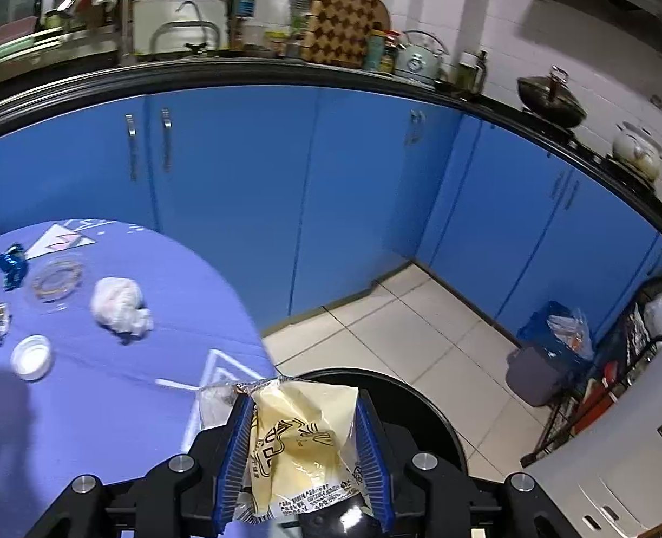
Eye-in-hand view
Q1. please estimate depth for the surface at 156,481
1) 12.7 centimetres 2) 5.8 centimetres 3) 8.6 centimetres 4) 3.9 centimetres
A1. 2

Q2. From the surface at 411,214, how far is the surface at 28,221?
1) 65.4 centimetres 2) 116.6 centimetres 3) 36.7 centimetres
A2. 2

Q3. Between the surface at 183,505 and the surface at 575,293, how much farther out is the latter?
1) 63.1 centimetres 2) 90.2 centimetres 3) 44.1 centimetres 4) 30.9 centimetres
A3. 2

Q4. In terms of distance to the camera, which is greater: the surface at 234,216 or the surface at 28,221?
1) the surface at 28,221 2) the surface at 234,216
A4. 2

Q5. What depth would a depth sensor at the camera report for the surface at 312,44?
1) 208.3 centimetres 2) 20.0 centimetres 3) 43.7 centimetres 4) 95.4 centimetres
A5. 4

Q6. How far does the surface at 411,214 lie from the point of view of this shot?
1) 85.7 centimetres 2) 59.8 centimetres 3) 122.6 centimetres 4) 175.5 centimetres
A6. 3

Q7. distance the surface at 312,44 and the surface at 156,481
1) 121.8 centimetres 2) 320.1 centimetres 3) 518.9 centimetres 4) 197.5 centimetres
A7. 1

